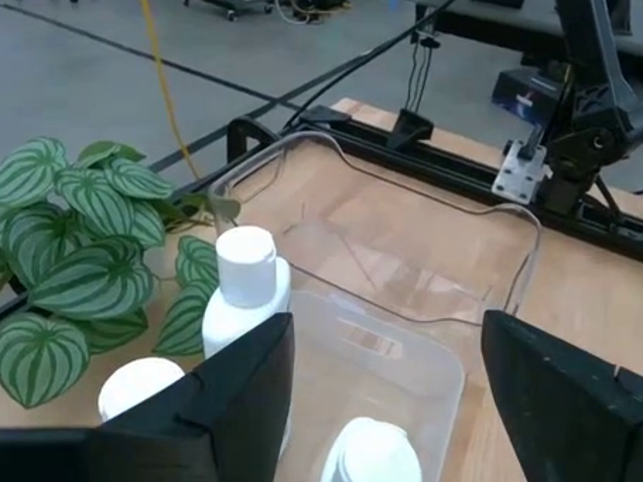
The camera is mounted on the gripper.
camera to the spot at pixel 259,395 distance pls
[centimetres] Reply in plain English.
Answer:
From where the picture was taken, the spot at pixel 259,395 is about 7.6 cm away.
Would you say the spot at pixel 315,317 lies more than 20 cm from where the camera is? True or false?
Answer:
true
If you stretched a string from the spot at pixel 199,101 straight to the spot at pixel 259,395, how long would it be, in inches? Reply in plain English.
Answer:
Between the spot at pixel 199,101 and the spot at pixel 259,395, the distance is 114.6 in.
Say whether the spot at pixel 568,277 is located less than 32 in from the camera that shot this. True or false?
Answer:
true
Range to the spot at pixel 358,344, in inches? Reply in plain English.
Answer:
The range from the camera to the spot at pixel 358,344 is 13.8 in.
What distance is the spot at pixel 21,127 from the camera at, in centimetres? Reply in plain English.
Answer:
The spot at pixel 21,127 appears at a camera distance of 232.9 cm.
